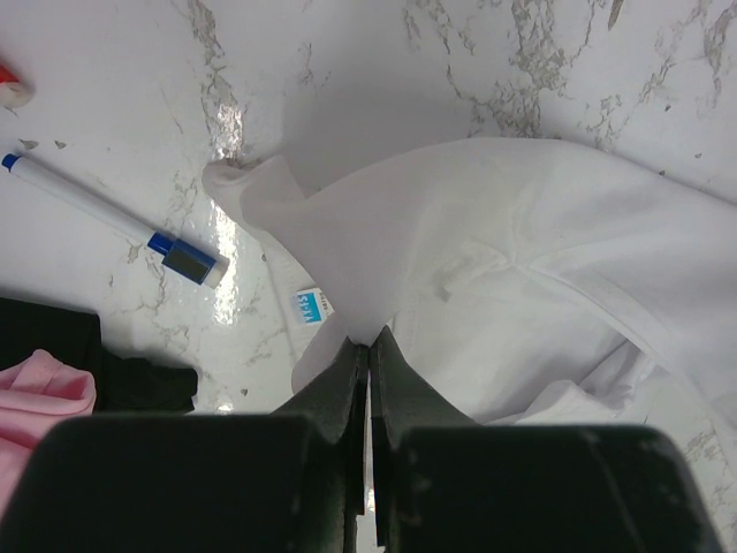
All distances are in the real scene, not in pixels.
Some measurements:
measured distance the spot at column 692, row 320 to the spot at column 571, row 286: 96 millimetres
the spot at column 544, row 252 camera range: 263 millimetres
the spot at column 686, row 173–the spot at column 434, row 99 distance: 163 millimetres
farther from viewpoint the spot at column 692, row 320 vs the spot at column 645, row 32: the spot at column 692, row 320
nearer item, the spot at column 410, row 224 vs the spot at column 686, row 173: the spot at column 410, row 224
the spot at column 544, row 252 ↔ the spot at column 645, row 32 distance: 124 millimetres
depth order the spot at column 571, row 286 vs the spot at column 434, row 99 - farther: the spot at column 571, row 286
